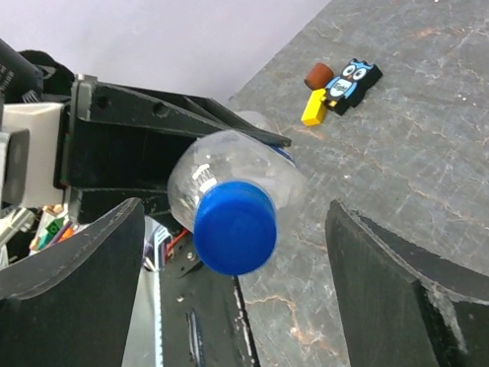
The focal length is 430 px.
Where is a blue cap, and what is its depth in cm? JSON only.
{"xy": [234, 234], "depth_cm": 14.8}
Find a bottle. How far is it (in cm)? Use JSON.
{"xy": [237, 185], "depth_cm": 15.9}
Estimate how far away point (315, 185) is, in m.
0.468
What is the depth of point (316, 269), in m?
0.395
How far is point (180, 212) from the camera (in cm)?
20.6
